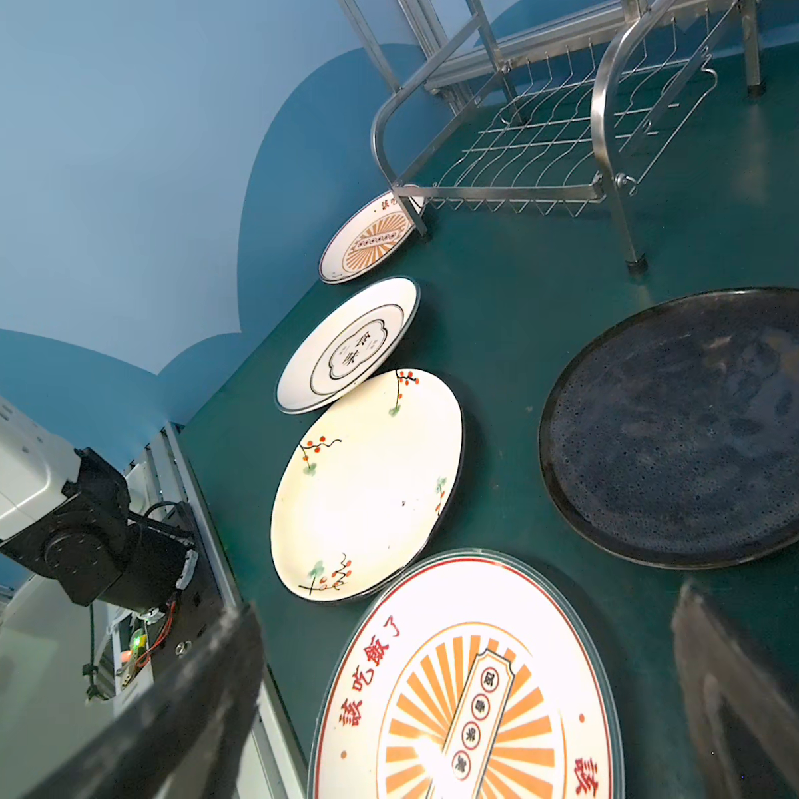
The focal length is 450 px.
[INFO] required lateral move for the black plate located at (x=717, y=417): right
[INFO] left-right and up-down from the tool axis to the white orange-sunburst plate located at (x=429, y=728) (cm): left by 1.3, down by 19.5
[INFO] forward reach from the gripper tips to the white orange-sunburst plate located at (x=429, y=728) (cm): 7.6
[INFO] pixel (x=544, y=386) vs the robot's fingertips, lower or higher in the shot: higher
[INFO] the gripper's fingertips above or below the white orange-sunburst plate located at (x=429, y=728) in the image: above
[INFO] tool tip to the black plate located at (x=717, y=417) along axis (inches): 6.4
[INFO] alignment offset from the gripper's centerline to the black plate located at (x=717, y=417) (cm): right by 15.9, down by 5.9
